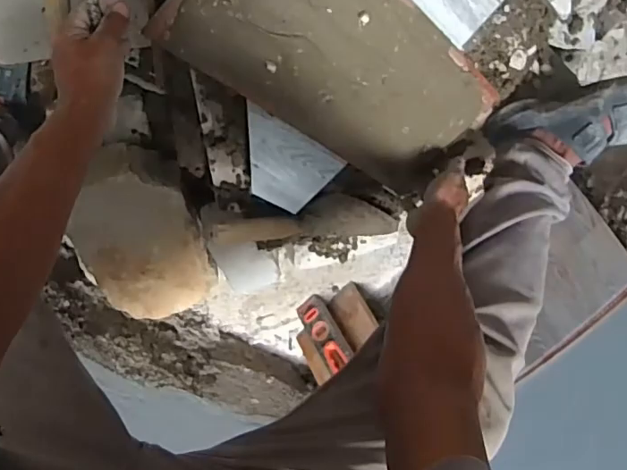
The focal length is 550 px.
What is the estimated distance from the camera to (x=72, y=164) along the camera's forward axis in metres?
0.364

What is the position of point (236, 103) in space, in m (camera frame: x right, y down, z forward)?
(-0.085, -0.147, 0.599)

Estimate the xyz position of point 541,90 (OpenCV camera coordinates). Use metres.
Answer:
(0.332, -0.190, 0.717)

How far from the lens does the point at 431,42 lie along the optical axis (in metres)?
0.567

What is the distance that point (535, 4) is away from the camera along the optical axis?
57.6 centimetres

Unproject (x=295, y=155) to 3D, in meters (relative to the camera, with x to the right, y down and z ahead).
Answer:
(-0.021, -0.095, 0.656)

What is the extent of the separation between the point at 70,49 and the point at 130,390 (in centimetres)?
72.1

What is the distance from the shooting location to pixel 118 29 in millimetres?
418

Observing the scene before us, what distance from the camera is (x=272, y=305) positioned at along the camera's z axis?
124.4 centimetres

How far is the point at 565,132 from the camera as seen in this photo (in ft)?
2.156

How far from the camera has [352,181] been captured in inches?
29.30

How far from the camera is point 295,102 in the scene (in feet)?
1.904

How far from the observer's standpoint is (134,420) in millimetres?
878
